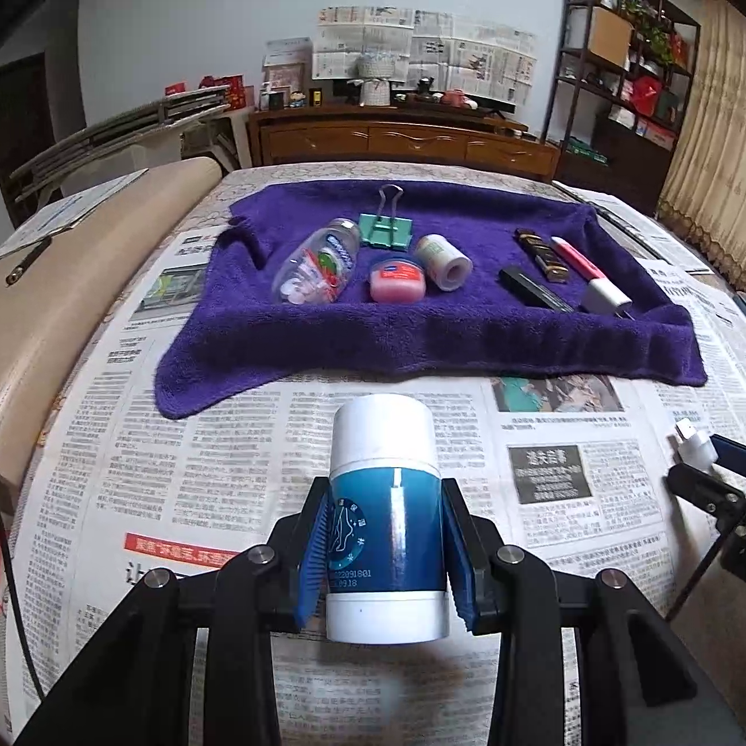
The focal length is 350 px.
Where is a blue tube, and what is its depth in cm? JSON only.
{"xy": [387, 519], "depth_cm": 9.0}
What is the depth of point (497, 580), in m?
0.073
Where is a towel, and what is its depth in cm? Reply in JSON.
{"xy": [430, 338], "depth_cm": 17.4}
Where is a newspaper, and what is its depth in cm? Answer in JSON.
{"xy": [171, 470], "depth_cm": 14.6}
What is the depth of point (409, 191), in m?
0.297
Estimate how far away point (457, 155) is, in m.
1.658
